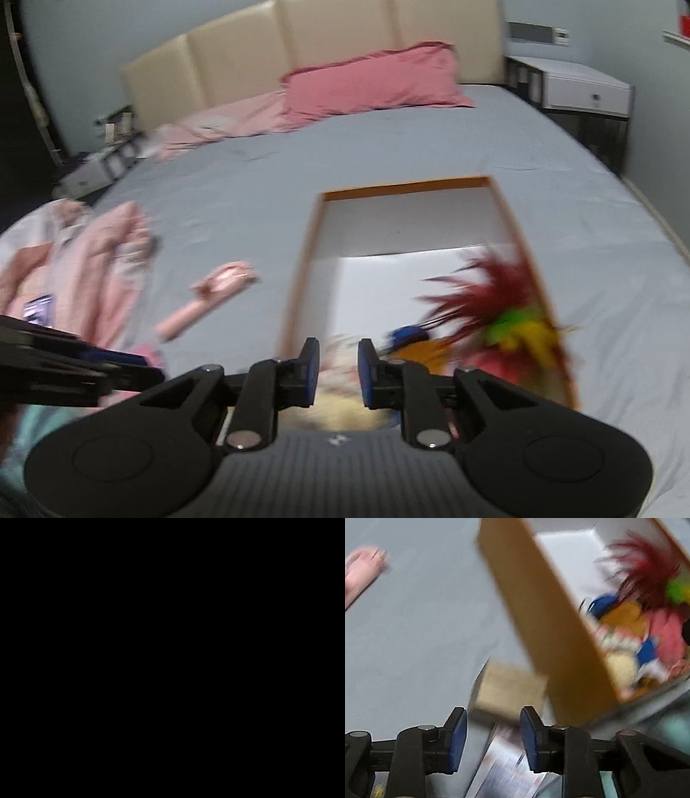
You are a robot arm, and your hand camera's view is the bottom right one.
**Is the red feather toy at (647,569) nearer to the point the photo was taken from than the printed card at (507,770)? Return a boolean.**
False

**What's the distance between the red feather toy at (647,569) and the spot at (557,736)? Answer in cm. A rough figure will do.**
About 34cm

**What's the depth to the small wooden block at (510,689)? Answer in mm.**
About 274mm

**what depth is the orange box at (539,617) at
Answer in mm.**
About 307mm

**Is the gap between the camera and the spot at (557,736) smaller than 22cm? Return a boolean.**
True

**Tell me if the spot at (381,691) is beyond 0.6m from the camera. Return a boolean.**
False

